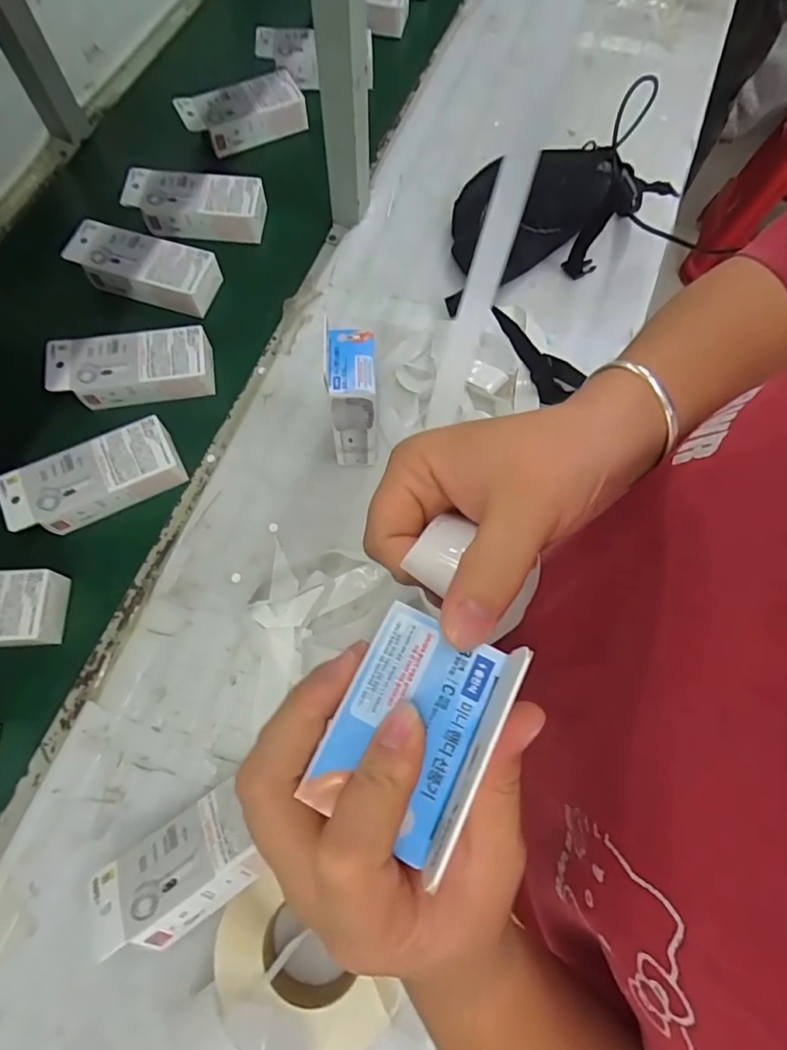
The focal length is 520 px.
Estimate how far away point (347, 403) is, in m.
0.505
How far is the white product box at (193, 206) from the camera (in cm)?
70.0
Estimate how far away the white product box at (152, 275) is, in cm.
65.8
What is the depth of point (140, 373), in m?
0.589
